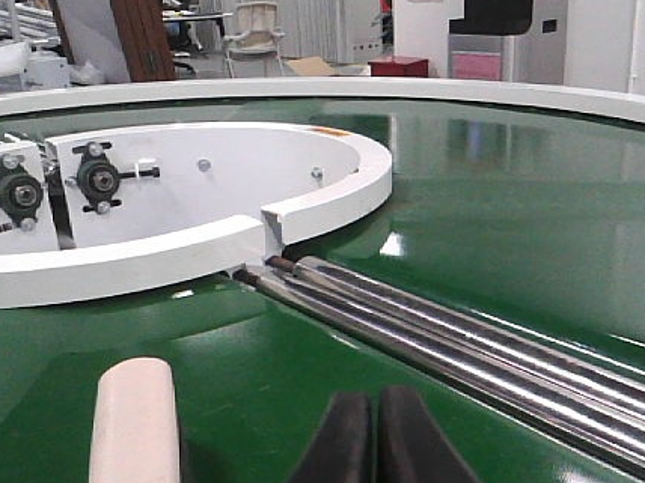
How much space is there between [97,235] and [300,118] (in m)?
0.475

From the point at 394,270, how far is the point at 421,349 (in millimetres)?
158

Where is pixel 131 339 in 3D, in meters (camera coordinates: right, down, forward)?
(-0.141, 0.073, 0.565)

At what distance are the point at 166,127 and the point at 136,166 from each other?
0.076 meters

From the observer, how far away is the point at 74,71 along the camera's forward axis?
2.180m

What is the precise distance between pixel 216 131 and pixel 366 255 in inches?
20.49

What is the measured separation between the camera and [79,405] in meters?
0.482

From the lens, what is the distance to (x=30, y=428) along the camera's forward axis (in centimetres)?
46.2

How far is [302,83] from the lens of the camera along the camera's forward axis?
169.2cm

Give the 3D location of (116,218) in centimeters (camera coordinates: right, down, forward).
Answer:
(-31.0, -3.4, 115.9)

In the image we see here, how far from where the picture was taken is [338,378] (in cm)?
49.2

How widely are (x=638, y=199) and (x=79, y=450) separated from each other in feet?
2.131

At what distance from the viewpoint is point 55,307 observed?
2.040 ft

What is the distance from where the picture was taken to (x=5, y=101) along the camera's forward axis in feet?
5.116

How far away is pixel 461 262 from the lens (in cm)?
67.7

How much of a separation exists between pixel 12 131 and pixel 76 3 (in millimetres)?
938

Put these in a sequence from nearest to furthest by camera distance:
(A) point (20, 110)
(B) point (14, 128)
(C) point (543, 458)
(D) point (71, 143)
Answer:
(C) point (543, 458), (D) point (71, 143), (B) point (14, 128), (A) point (20, 110)

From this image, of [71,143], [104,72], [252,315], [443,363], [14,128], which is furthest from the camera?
[104,72]

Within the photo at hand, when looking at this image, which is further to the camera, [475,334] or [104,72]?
[104,72]

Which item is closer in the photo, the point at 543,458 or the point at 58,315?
the point at 543,458

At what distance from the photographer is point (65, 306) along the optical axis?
62.4 cm

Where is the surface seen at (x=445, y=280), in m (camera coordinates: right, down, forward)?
(0.107, 0.034, 0.641)

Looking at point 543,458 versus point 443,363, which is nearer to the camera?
point 543,458
